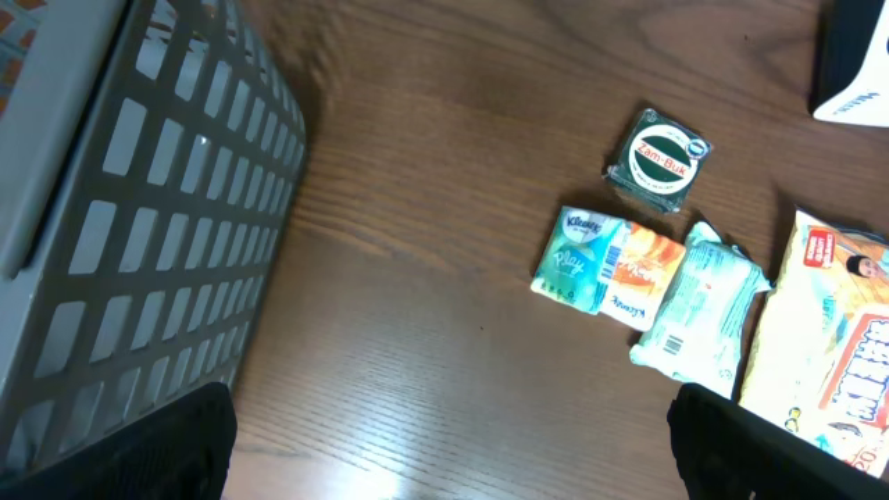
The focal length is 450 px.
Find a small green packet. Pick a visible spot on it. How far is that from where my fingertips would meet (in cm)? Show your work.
Where the fingertips would meet: at (443, 410), depth ~ 9.5 cm
Small green packet: at (664, 152), depth ~ 35.8 cm
Ahead = object depth - fingertip depth = 35.8 - 9.5 = 26.3 cm
Right of the fingertips ~ 17.4 cm
Down from the fingertips ~ -11.2 cm
Distance = sqrt(ahead**2 + right**2 + down**2) = sqrt(26.3**2 + 17.4**2 + (-11.2)**2) = 33.5 cm
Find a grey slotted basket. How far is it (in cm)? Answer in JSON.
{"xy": [131, 296], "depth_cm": 18.8}
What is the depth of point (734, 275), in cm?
34.6
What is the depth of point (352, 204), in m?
0.386
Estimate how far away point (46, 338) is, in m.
0.148
